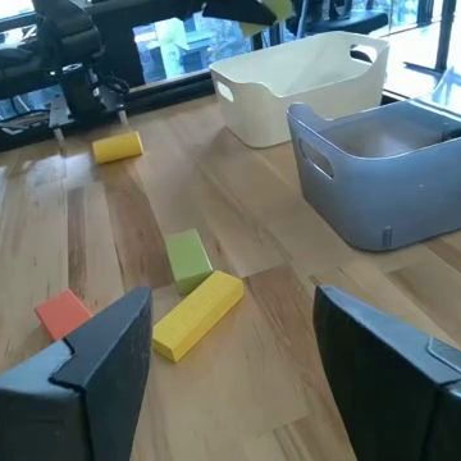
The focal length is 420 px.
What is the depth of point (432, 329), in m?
0.248
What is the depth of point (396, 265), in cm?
29.9
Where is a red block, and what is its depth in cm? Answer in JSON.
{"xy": [64, 313], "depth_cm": 29.8}
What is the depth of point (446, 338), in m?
0.242
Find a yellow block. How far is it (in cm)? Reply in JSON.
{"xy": [206, 305], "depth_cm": 28.1}
